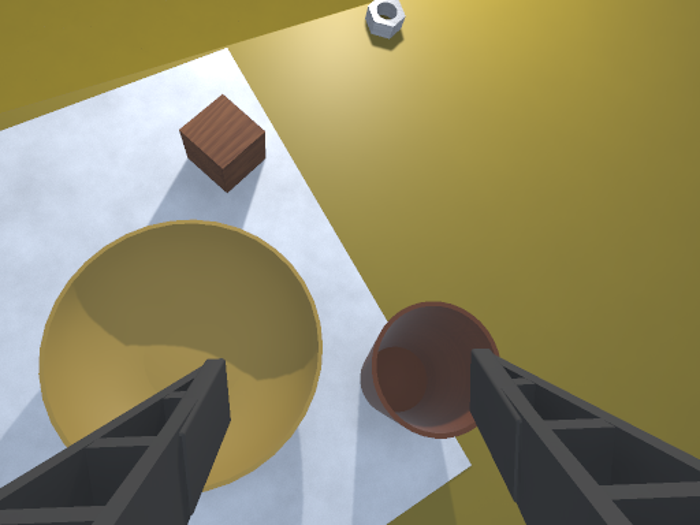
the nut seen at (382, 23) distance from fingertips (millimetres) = 440
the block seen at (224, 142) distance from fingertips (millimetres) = 307
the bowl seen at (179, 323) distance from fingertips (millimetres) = 293
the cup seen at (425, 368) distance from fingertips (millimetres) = 291
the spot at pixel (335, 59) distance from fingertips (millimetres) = 421
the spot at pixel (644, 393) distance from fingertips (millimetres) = 408
